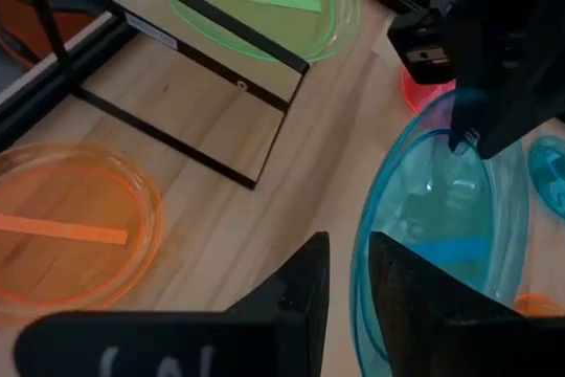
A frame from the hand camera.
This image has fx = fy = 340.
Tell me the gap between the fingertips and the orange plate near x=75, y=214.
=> I estimate 29.1 centimeters.
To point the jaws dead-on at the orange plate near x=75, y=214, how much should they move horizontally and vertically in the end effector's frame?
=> It's 22.7 centimeters left and 6.3 centimeters down.
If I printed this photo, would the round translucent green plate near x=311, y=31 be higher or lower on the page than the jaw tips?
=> In the photo, the round translucent green plate near x=311, y=31 appears higher than the jaw tips.
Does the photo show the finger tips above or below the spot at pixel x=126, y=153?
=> In the photo, the finger tips are below the spot at pixel x=126, y=153.
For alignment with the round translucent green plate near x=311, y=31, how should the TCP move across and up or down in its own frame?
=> Shift 2.0 centimeters left and 8.2 centimeters up.
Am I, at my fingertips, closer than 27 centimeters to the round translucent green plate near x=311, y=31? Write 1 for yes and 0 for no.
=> 1
